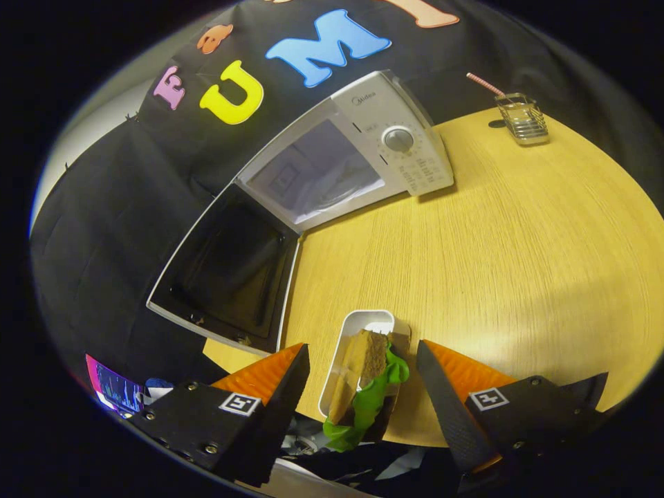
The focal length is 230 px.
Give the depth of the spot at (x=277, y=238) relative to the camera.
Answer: approx. 50.4 centimetres
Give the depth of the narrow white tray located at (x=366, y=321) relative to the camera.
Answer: approx. 27.6 centimetres
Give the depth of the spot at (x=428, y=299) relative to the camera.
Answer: approx. 25.9 centimetres
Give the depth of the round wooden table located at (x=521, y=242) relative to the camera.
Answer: approx. 20.2 centimetres
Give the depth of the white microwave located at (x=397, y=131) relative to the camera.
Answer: approx. 25.8 centimetres
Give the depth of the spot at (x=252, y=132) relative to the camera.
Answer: approx. 78.8 centimetres
